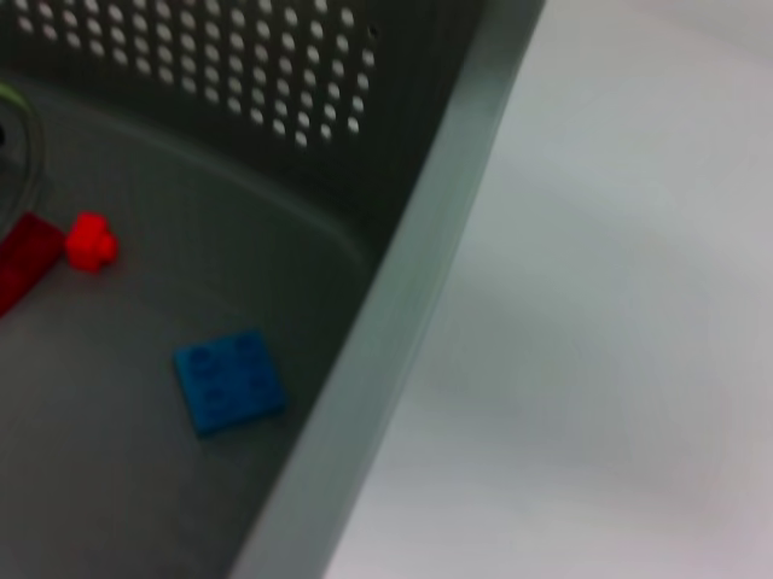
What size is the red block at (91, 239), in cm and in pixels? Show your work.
Actual span: about 2.2 cm
Endpoints: (91, 212), (91, 272)
Span in the image = 272 - 212 = 60 px
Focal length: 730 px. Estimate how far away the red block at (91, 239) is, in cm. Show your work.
Distance = focal length * actual span / span in the image = 730 * 2.2 / 60 = 26.8 cm
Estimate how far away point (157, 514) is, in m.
0.238
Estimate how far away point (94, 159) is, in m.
0.308
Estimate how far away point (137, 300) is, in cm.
27.7
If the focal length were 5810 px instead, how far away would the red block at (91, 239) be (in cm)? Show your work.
Distance = focal length * actual span / span in the image = 5810 * 2.2 / 60 = 213.0 cm
